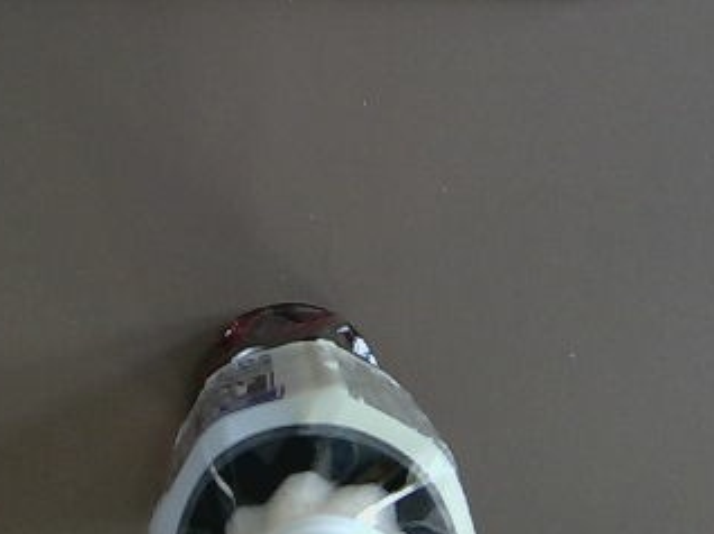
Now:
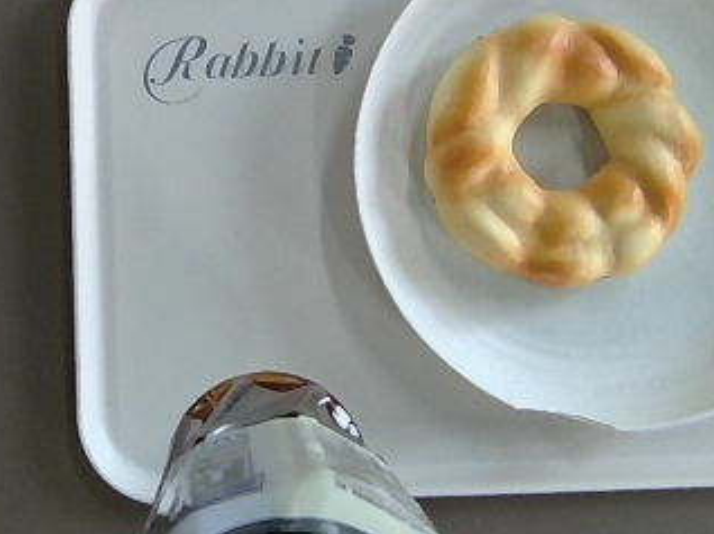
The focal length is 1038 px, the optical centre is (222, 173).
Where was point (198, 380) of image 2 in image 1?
out of view
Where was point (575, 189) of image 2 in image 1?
out of view
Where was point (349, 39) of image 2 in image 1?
out of view
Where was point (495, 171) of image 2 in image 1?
out of view
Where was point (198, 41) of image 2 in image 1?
out of view
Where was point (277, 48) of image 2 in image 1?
out of view
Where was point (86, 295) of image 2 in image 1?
out of view
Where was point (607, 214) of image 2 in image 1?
out of view
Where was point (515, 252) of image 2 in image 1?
out of view
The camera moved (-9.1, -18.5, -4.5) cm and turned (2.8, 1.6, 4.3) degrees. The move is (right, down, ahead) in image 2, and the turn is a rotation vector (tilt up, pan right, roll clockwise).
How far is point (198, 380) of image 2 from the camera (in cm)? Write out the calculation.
In image 1: out of view, so can't triangulate
Estimated depth ≈ 42.0 cm
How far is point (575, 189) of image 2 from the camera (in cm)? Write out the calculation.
In image 1: out of view, so can't triangulate
Estimated depth ≈ 40.3 cm
